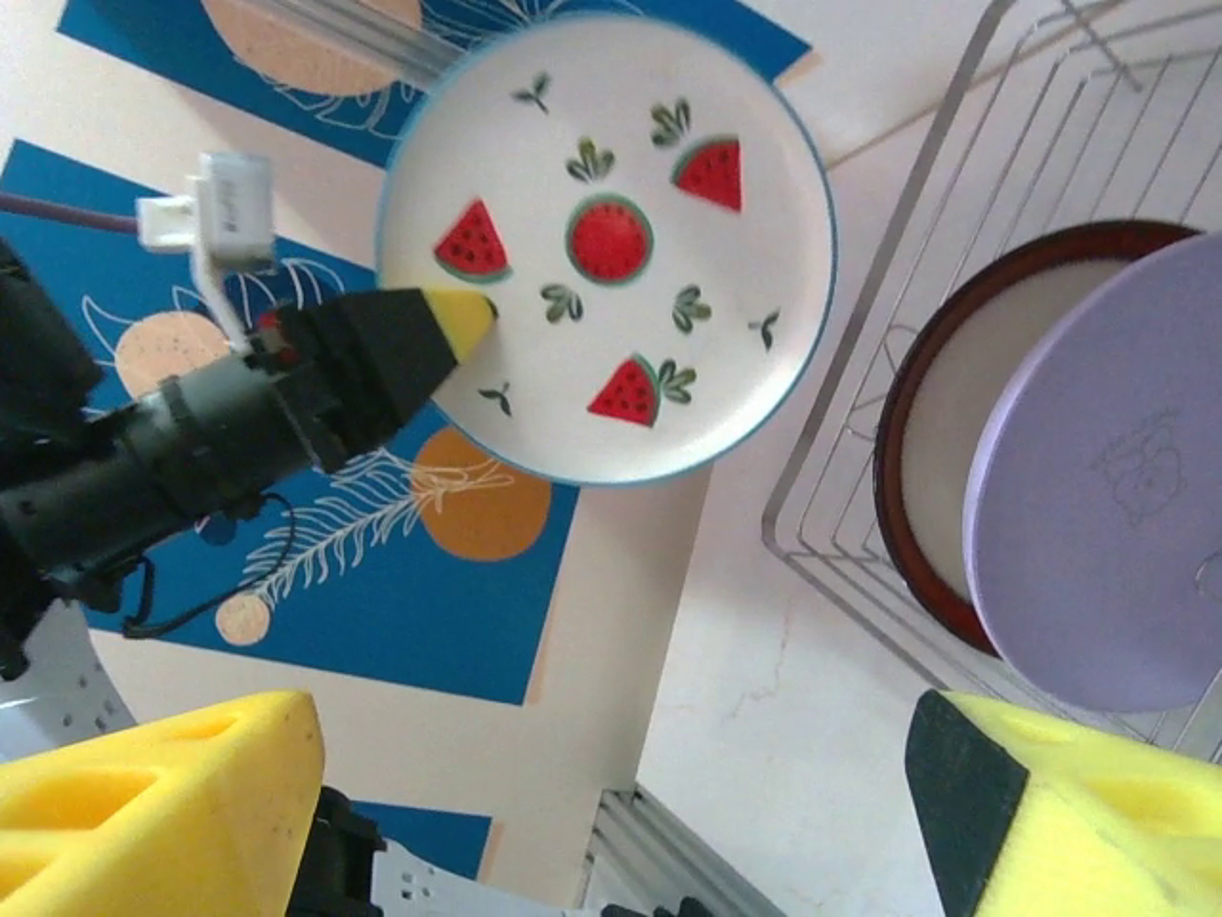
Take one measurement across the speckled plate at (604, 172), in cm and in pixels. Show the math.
True size ≈ 20.2 cm
Opposite edges: (510, 38), (713, 458)
Apparent size = √((713 − 510)² + (458 − 38)²) = 466 px
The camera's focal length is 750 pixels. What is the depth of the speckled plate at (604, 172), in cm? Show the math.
Distance = focal length × true size ÷ apparent size = 750 × 20.2 ÷ 466 = 32.5 cm
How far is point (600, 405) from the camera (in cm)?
35.3
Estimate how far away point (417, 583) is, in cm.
80.1
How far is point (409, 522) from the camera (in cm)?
79.9
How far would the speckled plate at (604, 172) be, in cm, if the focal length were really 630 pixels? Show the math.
Distance = focal length × true size ÷ apparent size = 630 × 20.2 ÷ 466 = 27.3 cm
